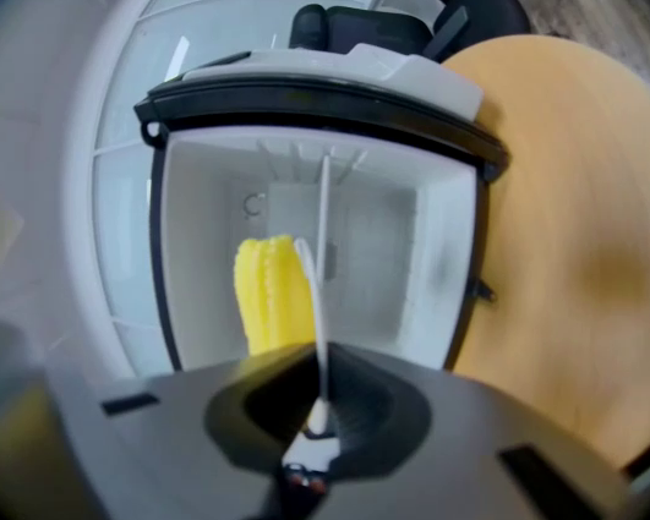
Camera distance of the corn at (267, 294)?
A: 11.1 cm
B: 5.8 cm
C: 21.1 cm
A: 11.1 cm

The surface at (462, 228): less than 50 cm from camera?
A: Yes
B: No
A: Yes

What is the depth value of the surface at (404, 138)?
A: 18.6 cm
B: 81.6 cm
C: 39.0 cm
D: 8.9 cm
A: 18.6 cm

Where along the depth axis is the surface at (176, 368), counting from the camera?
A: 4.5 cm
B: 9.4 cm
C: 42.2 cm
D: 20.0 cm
D: 20.0 cm

